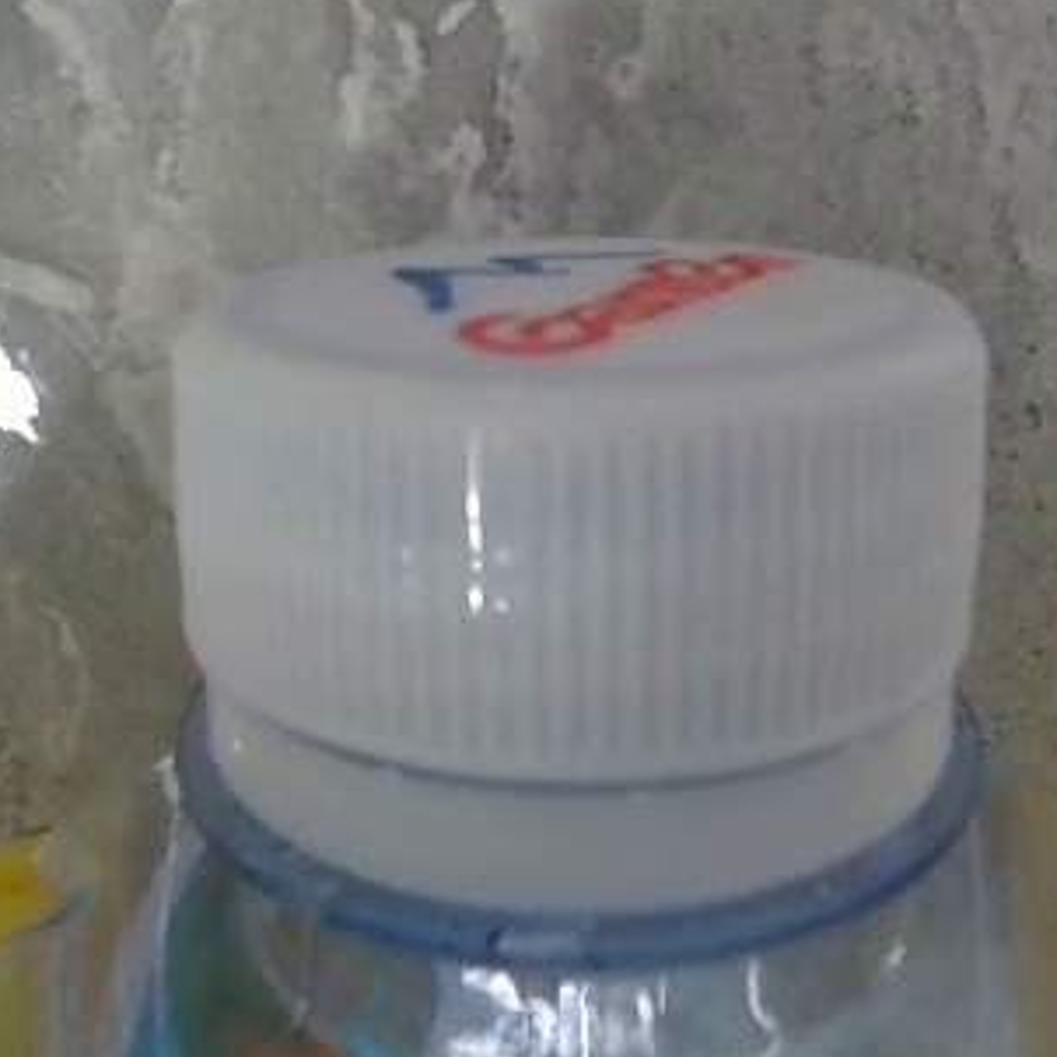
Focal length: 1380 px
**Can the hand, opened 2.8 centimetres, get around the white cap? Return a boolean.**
false

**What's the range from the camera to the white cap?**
around 6.0 centimetres

